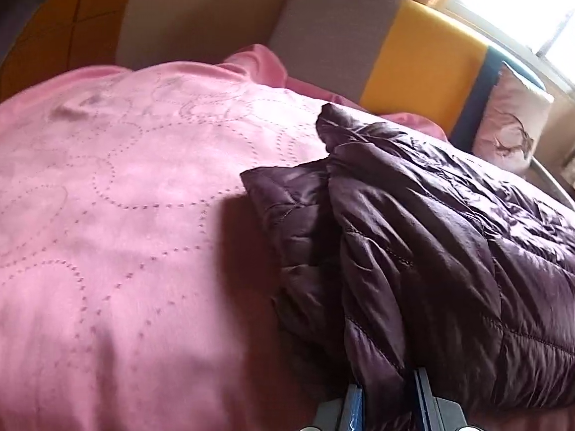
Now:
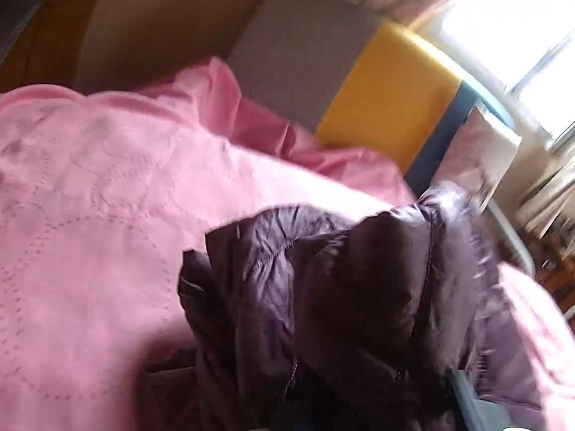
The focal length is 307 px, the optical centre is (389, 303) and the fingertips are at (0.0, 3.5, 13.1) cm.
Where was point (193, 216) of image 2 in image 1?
[272, 121]
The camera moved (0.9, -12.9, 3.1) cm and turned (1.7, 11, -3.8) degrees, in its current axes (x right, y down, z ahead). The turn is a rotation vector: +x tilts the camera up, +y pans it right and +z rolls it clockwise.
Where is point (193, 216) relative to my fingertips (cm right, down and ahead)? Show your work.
Same point in image 1: (272, 121)
Lens distortion: too large to triangulate
Depth by eye ≈ 23.7 cm
Right of the camera ≈ -18.5 cm
Down from the camera ≈ -8.2 cm
Offset = (right, down, depth) - fingertips = (-18.5, -8.2, 23.7) - (0.0, 3.5, 13.1) = (-18.5, -11.7, 10.6) cm
Between the fingers? no
